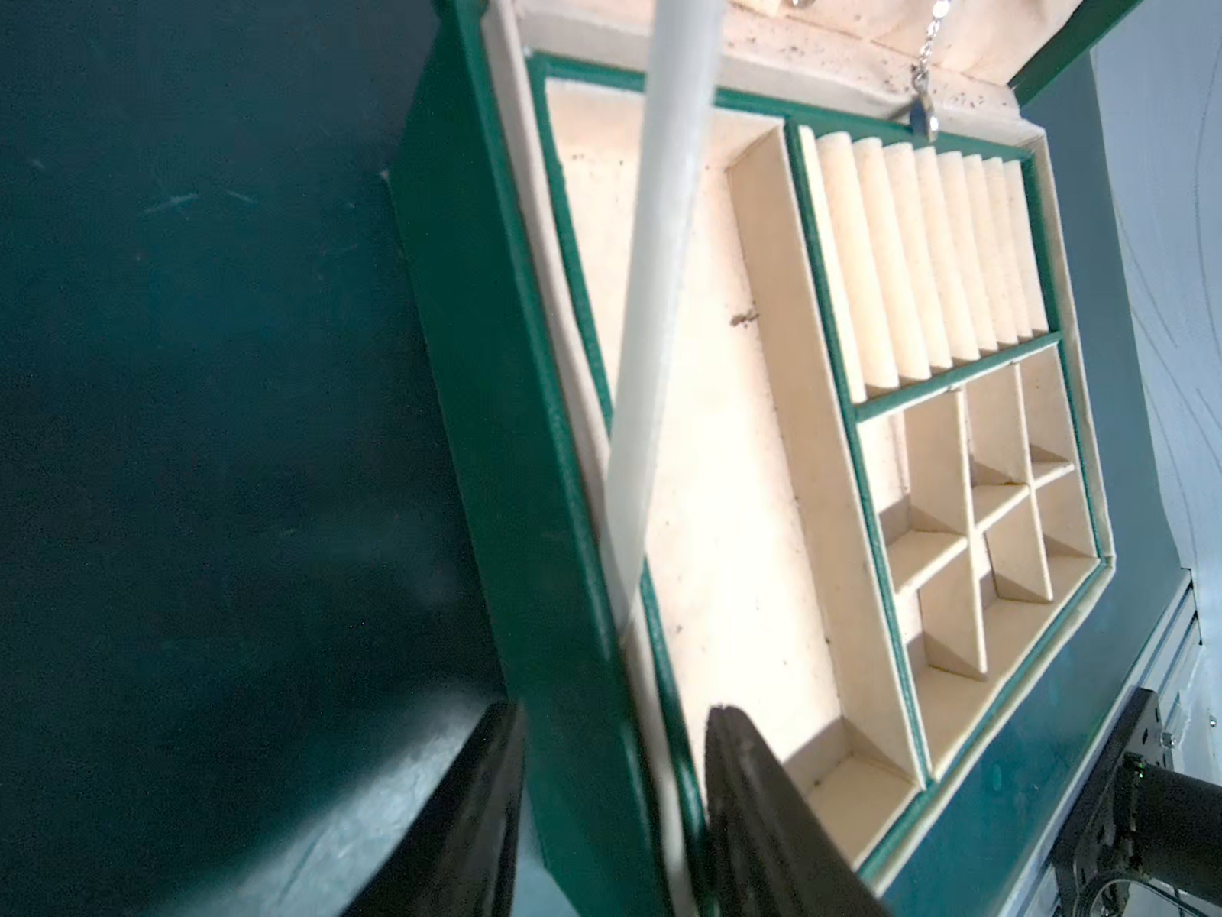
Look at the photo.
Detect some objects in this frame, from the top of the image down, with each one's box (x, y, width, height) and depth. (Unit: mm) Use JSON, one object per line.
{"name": "green jewelry box", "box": [391, 0, 723, 914], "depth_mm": 114}
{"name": "white plastic strip", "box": [804, 132, 96, 258], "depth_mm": 124}

